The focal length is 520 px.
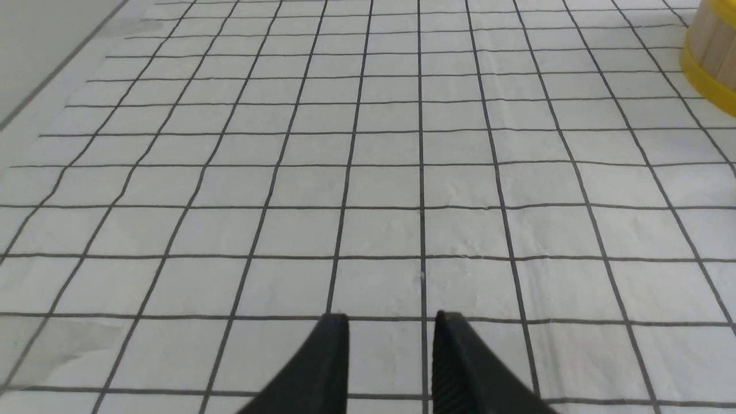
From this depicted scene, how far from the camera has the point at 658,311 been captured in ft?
0.88

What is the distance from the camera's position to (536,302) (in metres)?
0.28

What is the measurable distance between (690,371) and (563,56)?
0.31 m

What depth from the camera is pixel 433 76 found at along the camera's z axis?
45.6 centimetres

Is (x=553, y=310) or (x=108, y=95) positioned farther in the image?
(x=108, y=95)

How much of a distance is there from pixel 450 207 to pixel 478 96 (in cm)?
13.7

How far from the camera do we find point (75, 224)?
0.34m

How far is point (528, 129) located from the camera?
15.33 inches

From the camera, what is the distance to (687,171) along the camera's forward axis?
1.129 ft

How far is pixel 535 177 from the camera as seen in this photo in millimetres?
348

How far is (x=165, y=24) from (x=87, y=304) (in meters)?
0.39

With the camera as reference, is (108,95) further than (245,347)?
Yes

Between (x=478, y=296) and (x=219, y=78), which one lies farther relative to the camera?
(x=219, y=78)

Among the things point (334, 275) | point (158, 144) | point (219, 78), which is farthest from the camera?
point (219, 78)

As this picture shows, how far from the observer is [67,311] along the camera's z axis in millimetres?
288

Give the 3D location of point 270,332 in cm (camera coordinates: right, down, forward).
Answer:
(-5.2, 6.2, 27.1)

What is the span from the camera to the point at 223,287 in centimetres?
29.5

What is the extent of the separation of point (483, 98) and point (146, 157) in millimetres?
267

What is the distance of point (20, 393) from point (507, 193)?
291 millimetres

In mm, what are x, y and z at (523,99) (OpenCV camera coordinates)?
(124, -92, 420)

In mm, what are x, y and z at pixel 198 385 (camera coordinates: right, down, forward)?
(-82, 83, 250)

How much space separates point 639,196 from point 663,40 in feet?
0.76

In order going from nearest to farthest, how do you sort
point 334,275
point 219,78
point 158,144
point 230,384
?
point 230,384, point 334,275, point 158,144, point 219,78
